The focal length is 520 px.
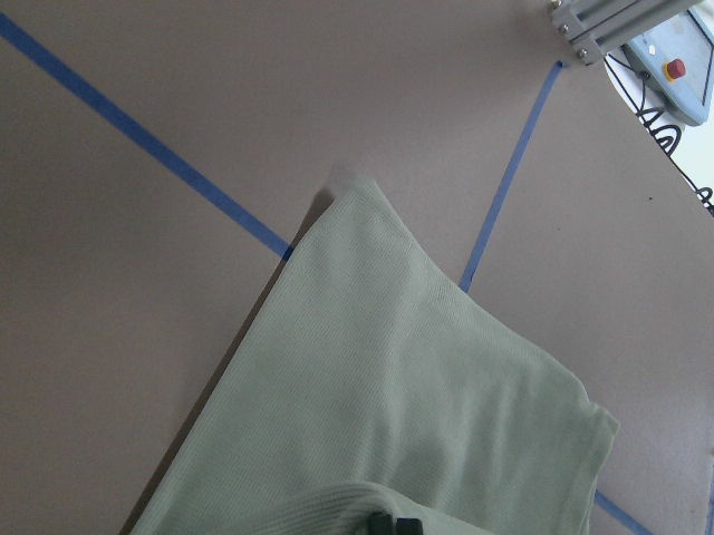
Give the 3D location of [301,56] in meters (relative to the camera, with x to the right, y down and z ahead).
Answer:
(-0.038, -0.145, 0.352)

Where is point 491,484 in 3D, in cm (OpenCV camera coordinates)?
(9.7, 15.5, 37.7)

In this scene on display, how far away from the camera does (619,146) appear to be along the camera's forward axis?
21.99 inches

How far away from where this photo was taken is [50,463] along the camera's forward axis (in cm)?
23.7

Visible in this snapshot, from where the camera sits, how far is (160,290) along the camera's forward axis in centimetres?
27.6

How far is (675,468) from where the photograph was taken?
1.679ft

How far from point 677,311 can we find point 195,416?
52.4 centimetres

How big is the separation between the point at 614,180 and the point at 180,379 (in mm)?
474

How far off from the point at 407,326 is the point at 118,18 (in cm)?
25.5

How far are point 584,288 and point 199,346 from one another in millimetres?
355

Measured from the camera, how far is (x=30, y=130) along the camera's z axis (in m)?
0.255

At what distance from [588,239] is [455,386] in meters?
0.228

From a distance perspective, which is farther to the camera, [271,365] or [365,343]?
[365,343]

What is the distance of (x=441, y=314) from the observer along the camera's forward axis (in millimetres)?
377

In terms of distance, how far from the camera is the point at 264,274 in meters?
0.310

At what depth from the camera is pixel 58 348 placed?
0.246m

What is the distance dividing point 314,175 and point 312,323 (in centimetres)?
9.7

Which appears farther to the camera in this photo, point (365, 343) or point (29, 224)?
point (365, 343)

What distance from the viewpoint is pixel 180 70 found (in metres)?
0.303

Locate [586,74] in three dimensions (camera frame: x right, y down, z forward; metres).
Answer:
(0.239, -0.206, 0.542)

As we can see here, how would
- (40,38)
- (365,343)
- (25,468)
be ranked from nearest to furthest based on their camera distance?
1. (25,468)
2. (40,38)
3. (365,343)

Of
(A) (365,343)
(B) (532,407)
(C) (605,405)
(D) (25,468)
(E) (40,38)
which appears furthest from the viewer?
(C) (605,405)

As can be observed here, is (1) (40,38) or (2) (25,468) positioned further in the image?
(1) (40,38)
